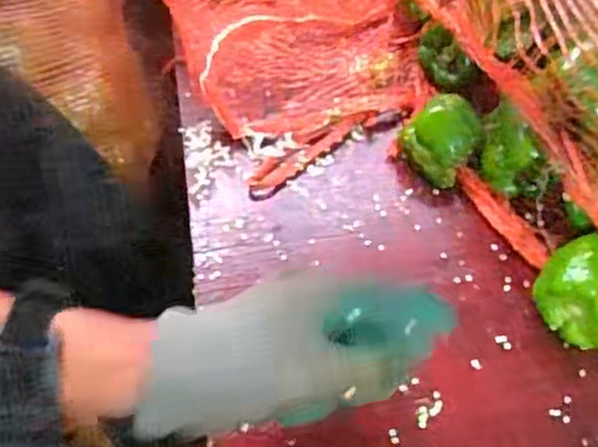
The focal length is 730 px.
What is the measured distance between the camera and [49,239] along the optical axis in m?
0.691

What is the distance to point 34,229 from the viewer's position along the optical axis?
686 millimetres

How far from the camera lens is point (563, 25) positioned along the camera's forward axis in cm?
51.0

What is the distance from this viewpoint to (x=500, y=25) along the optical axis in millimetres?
541

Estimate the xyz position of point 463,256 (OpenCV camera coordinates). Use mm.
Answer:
(125, 26, 550)

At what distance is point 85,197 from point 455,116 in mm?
339

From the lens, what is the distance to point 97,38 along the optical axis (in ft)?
2.262

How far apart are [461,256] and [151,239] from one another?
0.303 m

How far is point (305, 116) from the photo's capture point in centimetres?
62.7

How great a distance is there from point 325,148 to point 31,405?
13.15 inches

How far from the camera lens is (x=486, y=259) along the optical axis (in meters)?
0.550

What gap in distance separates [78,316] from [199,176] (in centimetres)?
24.5

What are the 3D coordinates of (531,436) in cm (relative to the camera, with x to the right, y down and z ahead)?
(15.5, 14.2, 47.0)

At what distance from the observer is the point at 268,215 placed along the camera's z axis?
57.5 cm

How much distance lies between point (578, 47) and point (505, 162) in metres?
0.095

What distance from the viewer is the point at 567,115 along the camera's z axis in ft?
1.643

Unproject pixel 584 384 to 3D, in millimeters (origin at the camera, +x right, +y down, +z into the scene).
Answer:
(199, 112, 494)
